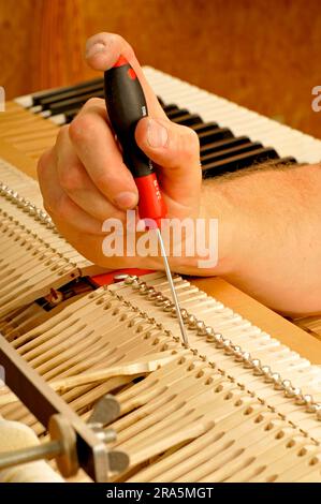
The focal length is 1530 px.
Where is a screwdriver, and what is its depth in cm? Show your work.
Position in the image: (134, 157)
Endpoints: (117, 60), (186, 343)
Apparent size = √((186 − 117)² + (343 − 60)²) = 291 px
Physical size ≈ 19.5 cm
Depth = focal length × physical size / apparent size = 1530 × 19.5 / 291 = 102.5 cm
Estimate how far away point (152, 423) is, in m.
0.999
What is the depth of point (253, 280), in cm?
123.4
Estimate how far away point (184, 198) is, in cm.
110.1
